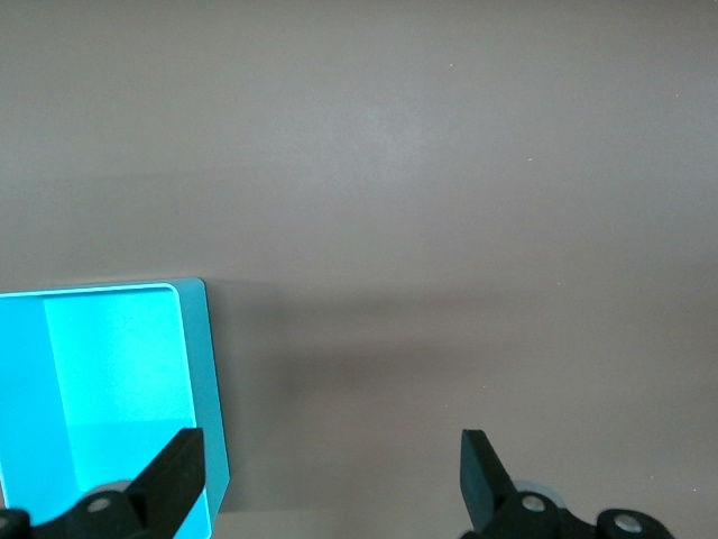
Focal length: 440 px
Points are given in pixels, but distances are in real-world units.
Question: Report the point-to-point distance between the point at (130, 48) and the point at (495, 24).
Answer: about 17.6 inches

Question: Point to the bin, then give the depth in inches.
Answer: (208, 382), 22.0 inches

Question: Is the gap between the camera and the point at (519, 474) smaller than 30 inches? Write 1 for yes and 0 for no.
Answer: 1

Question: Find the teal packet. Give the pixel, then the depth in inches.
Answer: no teal packet in view

